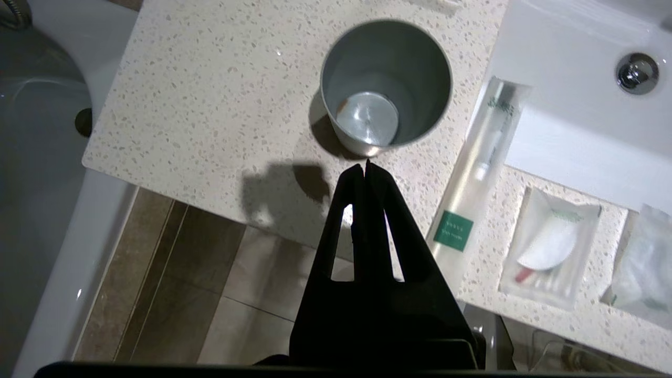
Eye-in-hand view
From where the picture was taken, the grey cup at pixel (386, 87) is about 289 mm away.
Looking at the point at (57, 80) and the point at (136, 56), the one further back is the point at (57, 80).
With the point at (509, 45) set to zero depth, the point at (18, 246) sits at 476 mm.
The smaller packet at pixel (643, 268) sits 299 mm from the camera.
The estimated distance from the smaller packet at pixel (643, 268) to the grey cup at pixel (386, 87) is 277 mm.
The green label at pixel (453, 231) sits 295 mm from the camera.
